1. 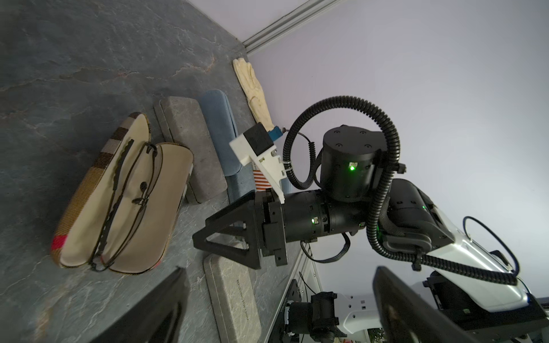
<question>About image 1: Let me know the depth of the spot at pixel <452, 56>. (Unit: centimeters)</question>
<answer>54.2cm, roughly.</answer>
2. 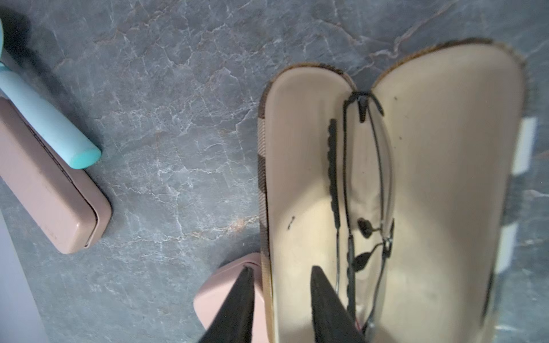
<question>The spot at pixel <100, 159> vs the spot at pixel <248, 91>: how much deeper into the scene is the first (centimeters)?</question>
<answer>My estimate is 6.4cm.</answer>
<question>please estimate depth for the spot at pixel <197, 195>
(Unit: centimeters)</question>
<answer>Looks like 16.7cm.</answer>
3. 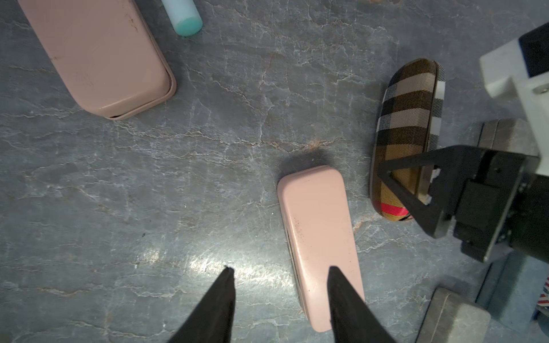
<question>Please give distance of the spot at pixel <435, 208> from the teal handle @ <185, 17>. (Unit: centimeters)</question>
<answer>It's about 24.2cm.</answer>
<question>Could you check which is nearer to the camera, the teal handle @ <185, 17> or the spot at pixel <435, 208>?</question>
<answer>The spot at pixel <435, 208> sits closer.</answer>
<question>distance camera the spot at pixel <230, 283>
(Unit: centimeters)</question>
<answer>8.5cm from the camera.</answer>
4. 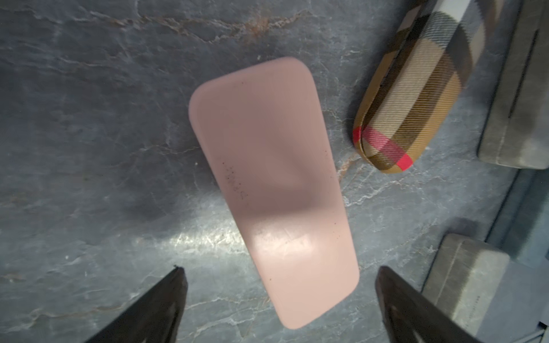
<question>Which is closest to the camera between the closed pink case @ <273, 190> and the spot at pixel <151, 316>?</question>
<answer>Looks like the spot at pixel <151, 316>.</answer>
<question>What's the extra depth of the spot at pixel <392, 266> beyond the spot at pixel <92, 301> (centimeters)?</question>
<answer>The gap is 8.6cm.</answer>
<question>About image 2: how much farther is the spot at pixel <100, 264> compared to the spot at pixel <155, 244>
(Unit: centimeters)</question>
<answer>About 4.1cm.</answer>
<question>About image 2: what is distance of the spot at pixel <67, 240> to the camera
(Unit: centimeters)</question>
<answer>It's about 19.1cm away.</answer>
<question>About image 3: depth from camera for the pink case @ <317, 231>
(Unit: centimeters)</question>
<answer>Maybe 19.6cm.</answer>
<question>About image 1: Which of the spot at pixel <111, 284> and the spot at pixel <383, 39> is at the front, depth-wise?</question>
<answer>The spot at pixel <111, 284> is nearer.</answer>
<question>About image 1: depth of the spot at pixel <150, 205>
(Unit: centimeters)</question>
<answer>About 22.2cm.</answer>
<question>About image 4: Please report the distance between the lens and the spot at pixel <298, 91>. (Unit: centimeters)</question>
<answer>Close to 10.2cm.</answer>
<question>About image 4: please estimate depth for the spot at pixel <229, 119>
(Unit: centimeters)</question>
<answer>The spot at pixel <229, 119> sits about 9.3cm away.</answer>
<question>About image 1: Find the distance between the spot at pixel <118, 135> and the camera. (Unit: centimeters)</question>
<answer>The depth is 18.9cm.</answer>
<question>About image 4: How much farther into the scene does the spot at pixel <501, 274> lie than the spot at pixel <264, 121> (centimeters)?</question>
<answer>11.7cm more distance.</answer>
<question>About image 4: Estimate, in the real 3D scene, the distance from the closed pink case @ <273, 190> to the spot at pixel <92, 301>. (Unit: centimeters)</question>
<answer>12.9cm</answer>
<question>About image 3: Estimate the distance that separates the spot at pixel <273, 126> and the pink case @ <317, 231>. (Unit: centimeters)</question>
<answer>approx 11.4cm</answer>
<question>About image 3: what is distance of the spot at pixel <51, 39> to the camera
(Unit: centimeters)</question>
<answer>Its depth is about 13.7cm.</answer>
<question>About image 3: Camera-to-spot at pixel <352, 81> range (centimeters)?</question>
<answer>It's 22.9cm away.</answer>
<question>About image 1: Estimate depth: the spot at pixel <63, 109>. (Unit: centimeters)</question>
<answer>Somewhere near 20.0cm.</answer>
